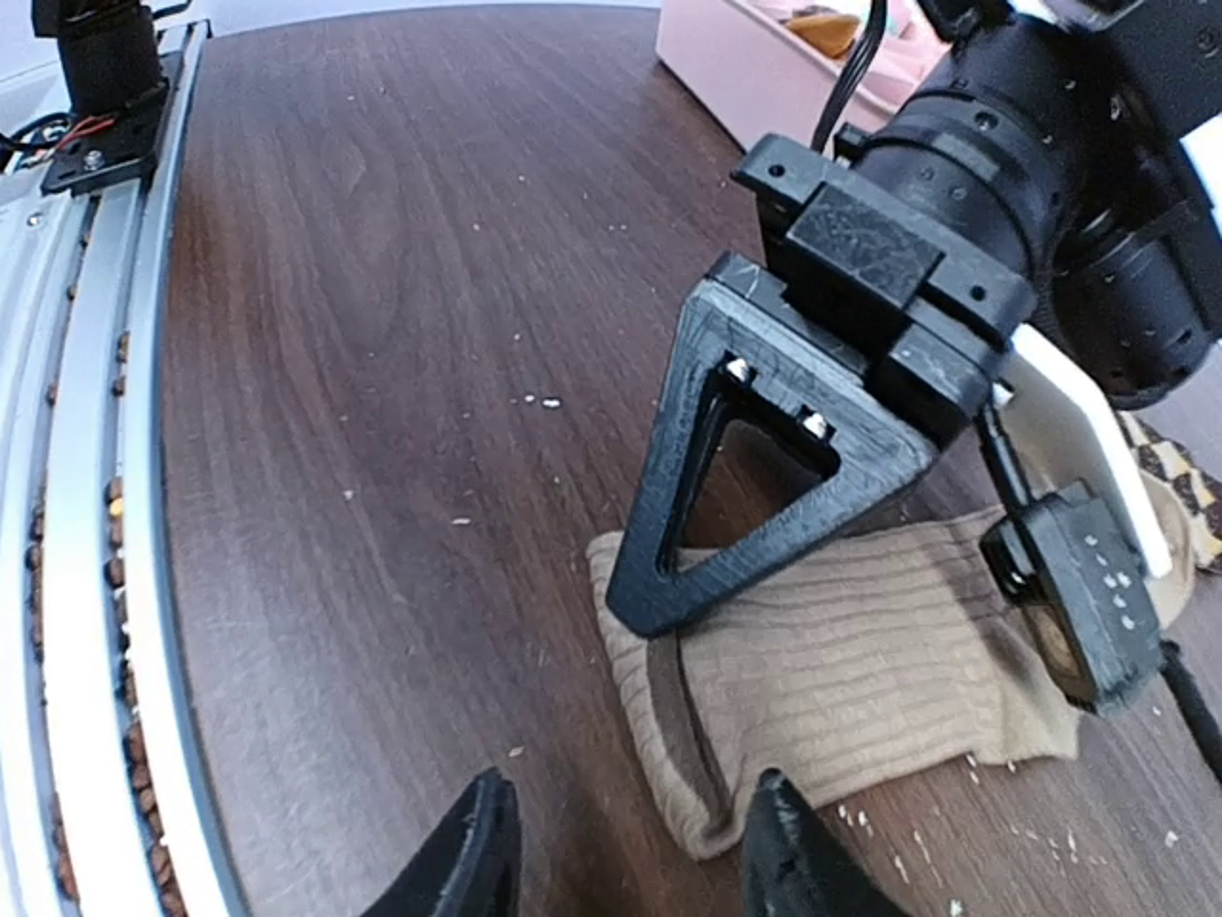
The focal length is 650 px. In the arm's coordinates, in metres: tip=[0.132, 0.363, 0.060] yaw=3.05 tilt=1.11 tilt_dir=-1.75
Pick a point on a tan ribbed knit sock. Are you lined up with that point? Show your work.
Tan ribbed knit sock: at (875, 663)
Spot straight below the gripper: (592, 833)
Error right in the picture ≈ 0.079 m
Error up in the picture ≈ 0.044 m
Picture right, in the arm's axes = (cos(yaw), sin(yaw)) = (cos(3.05), sin(3.05)) = (-0.996, 0.091)
Picture up, in the arm's axes = (-sin(yaw), cos(yaw)) = (-0.091, -0.996)
Move = error right * picture right + error up * picture up = 0.079 * (-0.996, 0.091) + 0.044 * (-0.091, -0.996) = (-0.083, -0.037) m
Target = tip + move = (0.132, 0.363) + (-0.083, -0.037) = (0.049, 0.326) m
Length of the move = sqrt((-0.083)^2 + (-0.037)^2) = 0.091 m
Lined up (within 0.02 m)? 0.091 >= 0.02, so no
